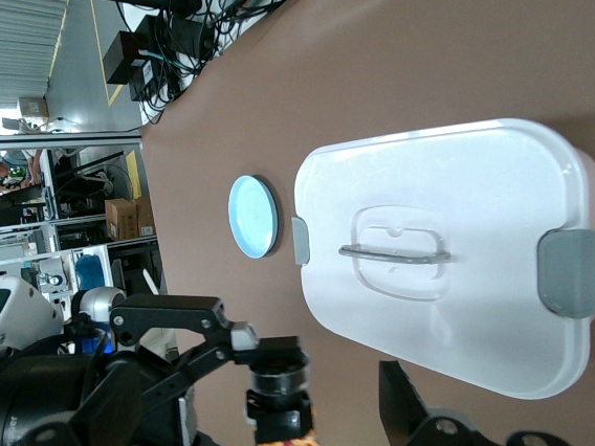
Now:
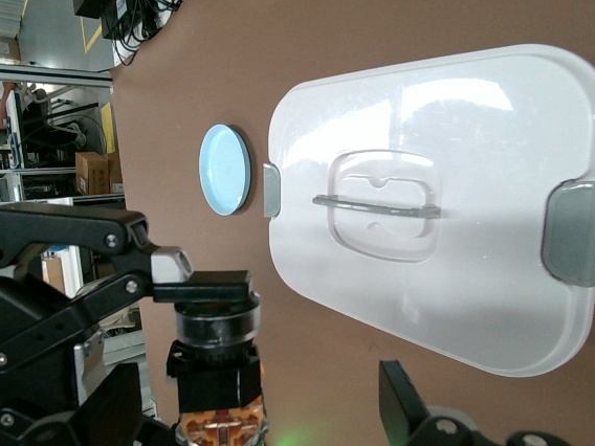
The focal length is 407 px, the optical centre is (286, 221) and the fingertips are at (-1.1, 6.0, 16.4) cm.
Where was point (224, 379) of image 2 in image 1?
[287, 418]
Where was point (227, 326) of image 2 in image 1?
[288, 380]
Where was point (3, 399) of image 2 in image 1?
[131, 439]
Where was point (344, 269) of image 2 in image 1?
[371, 309]
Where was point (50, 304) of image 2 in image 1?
[160, 368]
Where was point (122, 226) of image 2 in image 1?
[211, 312]
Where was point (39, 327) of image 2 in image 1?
[158, 387]
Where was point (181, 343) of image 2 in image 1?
[254, 393]
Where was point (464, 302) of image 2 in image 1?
[478, 334]
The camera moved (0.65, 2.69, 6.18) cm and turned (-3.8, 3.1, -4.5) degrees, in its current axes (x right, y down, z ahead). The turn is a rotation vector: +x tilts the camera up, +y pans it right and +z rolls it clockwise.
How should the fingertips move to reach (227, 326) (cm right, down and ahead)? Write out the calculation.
Same point in image 1: (288, 380)
Lens distortion: small
Without the rotation = (288, 380) rotated by (3.8, -3.1, 4.5) degrees = (255, 349)
Parallax in x = 255 − 227 = 28 px
Pixels from centre = 255 − 286 = -31 px
Depth = (focal length × move right − pixels from centre × move ahead) ÷ parallax = (407 × 0.65 − (-31) × 6.18) ÷ 28 = (264.55 − (-191.58)) ÷ 28 = 456.13 ÷ 28 = 16.3 cm
Right of the camera = (x − centre x) × depth ÷ focal length = (227 − 286) × 16.3 ÷ 407 = -2.4 cm
Down from the camera = (y − centre y) × depth ÷ focal length = (326 − 221) × 16.3 ÷ 407 = 4.2 cm
Offset = (right, down, depth) − fingertips = (-2.4, 4.2, 16.3) − (-1.1, 6.0, 16.4) = (-1.3, -1.8, -0.1) cm
Between the fingers? maybe
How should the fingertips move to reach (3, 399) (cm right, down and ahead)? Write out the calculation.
Same point in image 1: (131, 439)
Lens distortion: small
Without the rotation = (131, 439) rotated by (3.8, -3.1, 4.5) degrees = (95, 397)
Parallax in x = 95 − 3 = 92 px
Pixels from centre = 95 − 286 = -191 px
Depth = (focal length × move right − pixels from centre × move ahead) ÷ parallax = (407 × 0.65 − (-191) × 6.18) ÷ 92 = (264.55 − (-1180.38)) ÷ 92 = 1444.93 ÷ 92 = 15.7 cm
Right of the camera ≈ -11.1 cm
Down from the camera ≈ 7.0 cm
Offset = (right, down, depth) − fingertips = (-11.1, 7.0, 15.7) − (-1.1, 6.0, 16.4) = (-10.0, 1.0, -0.7) cm
Between the fingers? no
